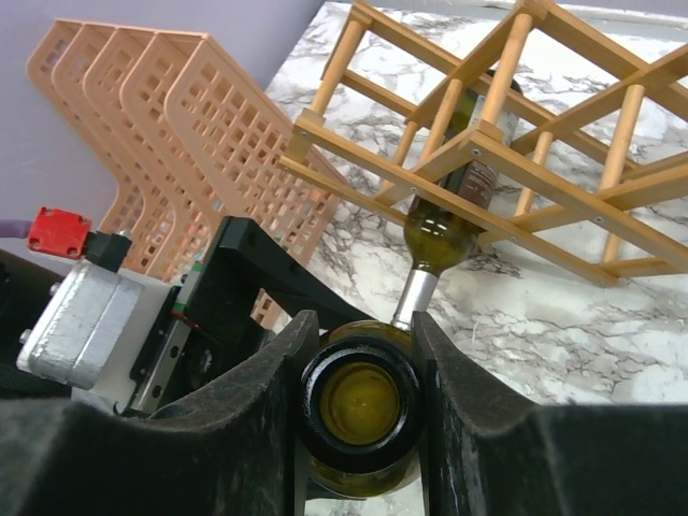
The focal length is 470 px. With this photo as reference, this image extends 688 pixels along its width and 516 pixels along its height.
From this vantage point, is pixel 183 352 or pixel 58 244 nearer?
pixel 58 244

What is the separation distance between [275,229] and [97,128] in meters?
0.310

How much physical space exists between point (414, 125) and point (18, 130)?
1.685ft

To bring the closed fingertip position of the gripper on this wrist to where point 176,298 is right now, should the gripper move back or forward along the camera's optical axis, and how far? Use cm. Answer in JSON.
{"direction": "forward", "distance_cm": 9.5}

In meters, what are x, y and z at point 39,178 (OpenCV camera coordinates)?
(-0.416, -0.108, 0.674)

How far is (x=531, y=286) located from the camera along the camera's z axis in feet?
1.559

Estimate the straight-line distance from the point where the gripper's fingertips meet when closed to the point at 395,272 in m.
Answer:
0.418

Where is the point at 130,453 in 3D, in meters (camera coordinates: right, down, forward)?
(-0.015, 0.014, 0.034)

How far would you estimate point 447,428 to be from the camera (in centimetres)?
3.3

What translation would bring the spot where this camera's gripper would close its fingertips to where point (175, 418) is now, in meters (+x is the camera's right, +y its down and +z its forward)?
(-0.020, -0.008, -0.114)

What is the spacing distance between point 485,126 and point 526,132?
218 mm

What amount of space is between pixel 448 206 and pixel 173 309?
254mm

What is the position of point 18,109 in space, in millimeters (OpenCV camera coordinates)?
(-414, -190, 631)

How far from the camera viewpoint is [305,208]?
60.8 centimetres

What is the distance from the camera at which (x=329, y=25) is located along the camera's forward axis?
811 millimetres

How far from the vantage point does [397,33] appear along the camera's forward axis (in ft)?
1.341

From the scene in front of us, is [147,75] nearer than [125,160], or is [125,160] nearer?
[147,75]

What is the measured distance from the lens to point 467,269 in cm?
51.8

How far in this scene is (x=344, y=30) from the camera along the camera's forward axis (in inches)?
16.55

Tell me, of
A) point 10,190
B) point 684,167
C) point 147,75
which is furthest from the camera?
point 10,190

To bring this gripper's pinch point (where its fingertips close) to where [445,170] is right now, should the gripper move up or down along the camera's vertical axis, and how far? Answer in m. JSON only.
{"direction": "up", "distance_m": 0.089}

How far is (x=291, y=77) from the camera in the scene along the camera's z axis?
2.651 ft

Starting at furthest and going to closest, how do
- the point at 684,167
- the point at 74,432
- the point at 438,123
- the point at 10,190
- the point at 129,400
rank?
the point at 10,190 → the point at 438,123 → the point at 684,167 → the point at 129,400 → the point at 74,432

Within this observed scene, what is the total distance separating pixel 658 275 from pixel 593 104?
15.8cm

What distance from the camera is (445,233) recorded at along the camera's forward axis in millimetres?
438

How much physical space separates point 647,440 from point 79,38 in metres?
0.682

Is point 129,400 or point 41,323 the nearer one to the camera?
point 41,323
